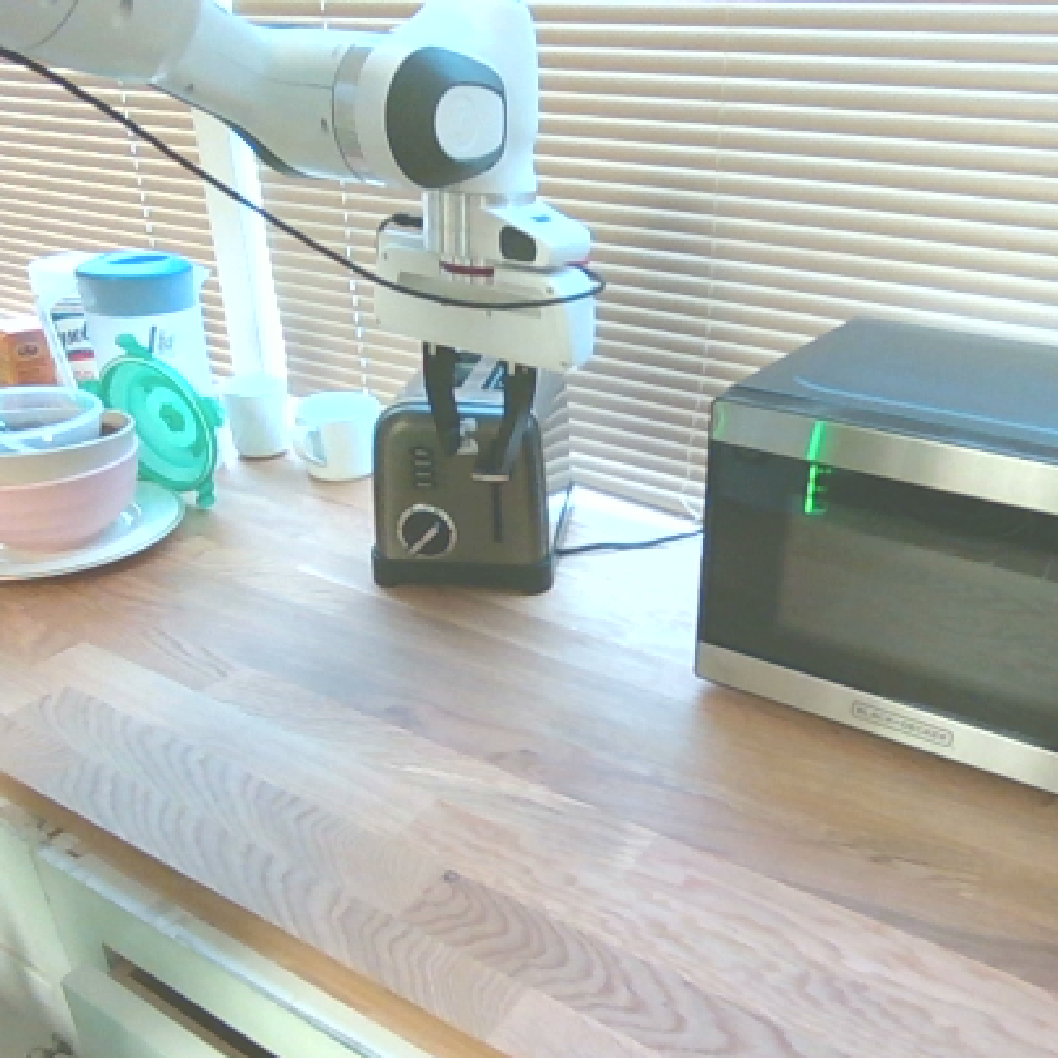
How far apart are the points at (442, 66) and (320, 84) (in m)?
0.083
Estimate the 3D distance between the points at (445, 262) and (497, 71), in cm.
15.0
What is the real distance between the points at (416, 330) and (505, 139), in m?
0.189
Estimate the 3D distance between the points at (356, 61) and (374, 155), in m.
0.054
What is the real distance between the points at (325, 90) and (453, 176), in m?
0.093
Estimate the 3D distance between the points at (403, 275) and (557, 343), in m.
0.154
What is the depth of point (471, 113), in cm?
67.5
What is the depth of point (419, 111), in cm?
64.7
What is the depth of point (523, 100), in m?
0.731
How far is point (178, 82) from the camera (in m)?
0.630
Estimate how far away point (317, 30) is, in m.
0.681
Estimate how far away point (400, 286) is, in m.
0.843
